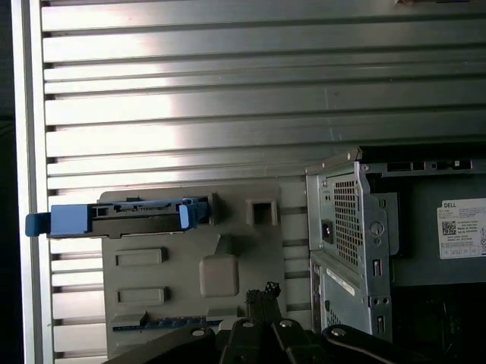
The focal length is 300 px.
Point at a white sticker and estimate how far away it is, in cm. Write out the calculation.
Location: (461, 218)
Edge pixels: (460, 199), (464, 257)
Span in pixels = √((464 − 460)² + (257 − 199)²) = 58 px
Physical span ≈ 4.2 cm
Depth = focal length × physical span / span in pixels = 300 × 4.2 / 58 = 21.7 cm
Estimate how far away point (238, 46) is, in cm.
37.3
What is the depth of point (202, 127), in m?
0.370
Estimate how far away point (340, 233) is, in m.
0.290
